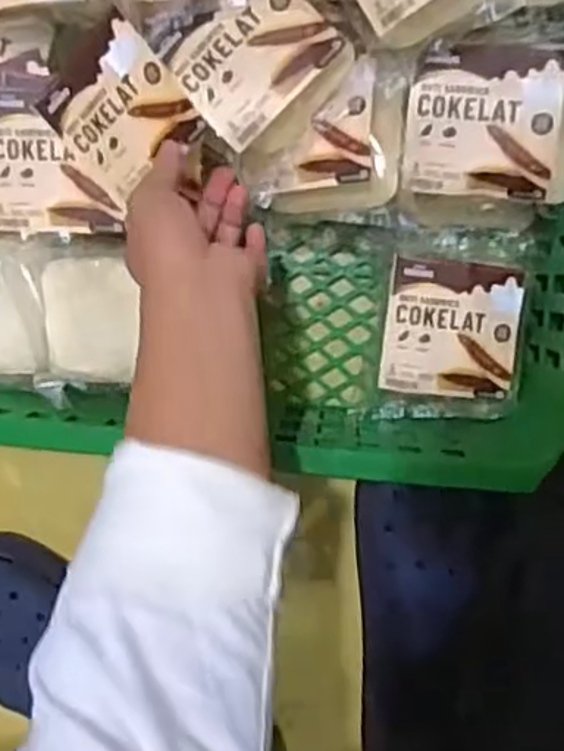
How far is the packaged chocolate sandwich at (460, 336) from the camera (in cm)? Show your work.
Edge pixels: (450, 258), (450, 417)
Actual span: about 10.9 cm
Span in pixels = 417 - 258 = 159 px
Focal length: about 880 px
Depth = focal length * actual span / span in pixels = 880 * 10.9 / 159 = 60.3 cm
